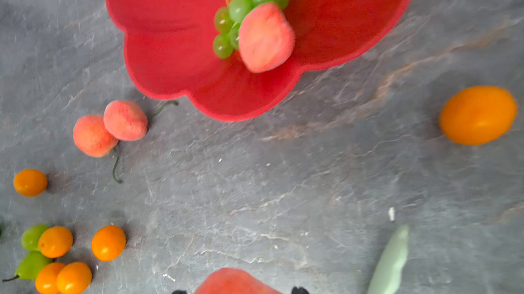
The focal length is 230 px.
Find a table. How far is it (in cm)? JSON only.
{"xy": [308, 195], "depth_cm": 18.9}
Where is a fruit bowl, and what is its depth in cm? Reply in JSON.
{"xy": [166, 35], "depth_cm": 21.9}
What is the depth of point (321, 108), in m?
0.189
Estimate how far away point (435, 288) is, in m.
0.156
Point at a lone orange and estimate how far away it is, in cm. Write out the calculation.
Location: (478, 113)
Opposite edges: (478, 86), (478, 144)
Size in the image = 144 - 86 = 58 px
True size ~ 3.2 cm
Distance from the camera = focal length * true size / size in the image = 230 * 3.2 / 58 = 12.7 cm
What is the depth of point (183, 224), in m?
0.231
